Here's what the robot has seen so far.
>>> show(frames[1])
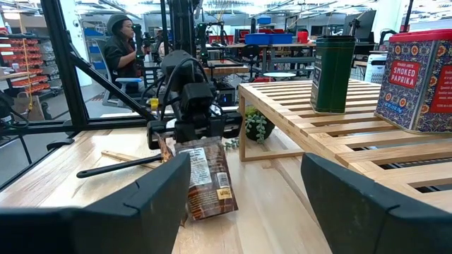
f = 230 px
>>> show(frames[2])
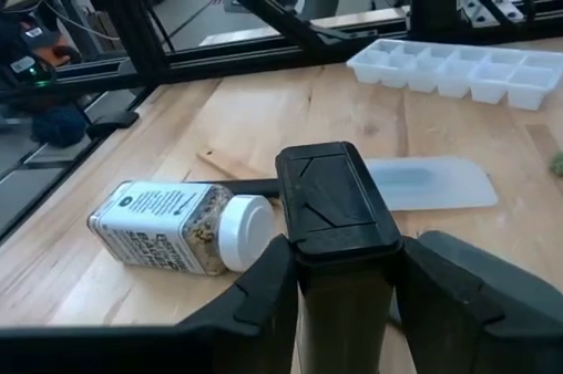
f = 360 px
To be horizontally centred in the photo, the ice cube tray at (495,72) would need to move left.
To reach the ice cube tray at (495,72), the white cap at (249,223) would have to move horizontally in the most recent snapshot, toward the right.
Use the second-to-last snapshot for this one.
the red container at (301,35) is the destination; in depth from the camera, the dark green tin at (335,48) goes farther
